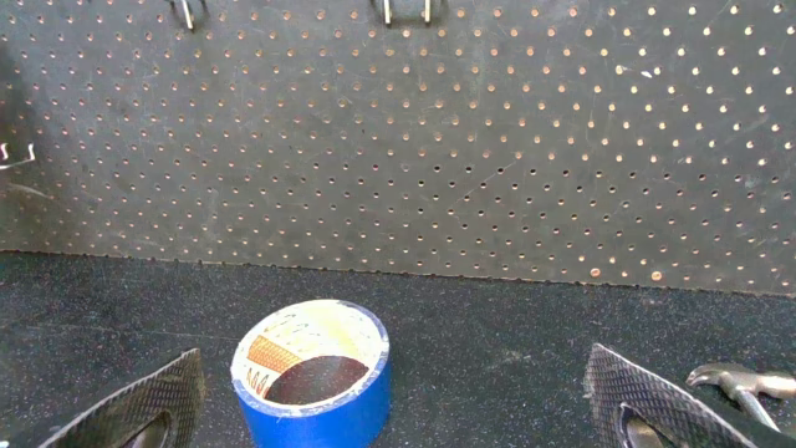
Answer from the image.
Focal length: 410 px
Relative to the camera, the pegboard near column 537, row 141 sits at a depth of 31.3 cm.
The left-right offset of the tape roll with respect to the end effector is 6.3 cm to the left.
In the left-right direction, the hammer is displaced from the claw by 21.9 cm to the right.
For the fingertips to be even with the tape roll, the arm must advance 13.7 cm.
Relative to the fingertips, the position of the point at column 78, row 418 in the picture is lower.
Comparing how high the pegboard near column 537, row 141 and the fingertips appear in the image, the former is higher.
